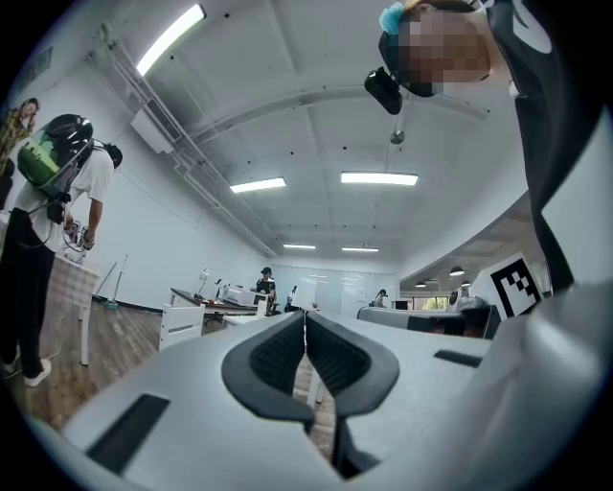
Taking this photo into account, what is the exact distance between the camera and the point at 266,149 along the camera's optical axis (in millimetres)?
2614

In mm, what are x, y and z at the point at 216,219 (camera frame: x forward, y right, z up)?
(3715, -2493, 635)

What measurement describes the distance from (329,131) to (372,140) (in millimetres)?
770

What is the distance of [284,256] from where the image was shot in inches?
249.01

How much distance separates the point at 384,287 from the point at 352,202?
134.21 inches

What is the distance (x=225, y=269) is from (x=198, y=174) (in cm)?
281.2

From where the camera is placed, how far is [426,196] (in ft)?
9.694

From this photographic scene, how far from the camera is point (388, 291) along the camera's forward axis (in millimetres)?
4771

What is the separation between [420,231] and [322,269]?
12.293 ft

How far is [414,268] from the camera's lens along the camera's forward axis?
153.86 inches

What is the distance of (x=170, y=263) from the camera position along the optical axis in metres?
2.463

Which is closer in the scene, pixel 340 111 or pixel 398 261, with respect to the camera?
pixel 340 111

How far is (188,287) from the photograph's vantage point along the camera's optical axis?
2868 millimetres

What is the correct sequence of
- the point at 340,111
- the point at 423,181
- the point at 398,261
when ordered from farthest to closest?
the point at 398,261 > the point at 423,181 > the point at 340,111

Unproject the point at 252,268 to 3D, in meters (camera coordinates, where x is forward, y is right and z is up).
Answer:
(5.457, -2.062, -1.093)

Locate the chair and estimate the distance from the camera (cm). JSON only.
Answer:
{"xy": [181, 324], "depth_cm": 53.4}

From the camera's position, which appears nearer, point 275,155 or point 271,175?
point 275,155

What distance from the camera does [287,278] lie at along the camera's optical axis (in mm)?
5857
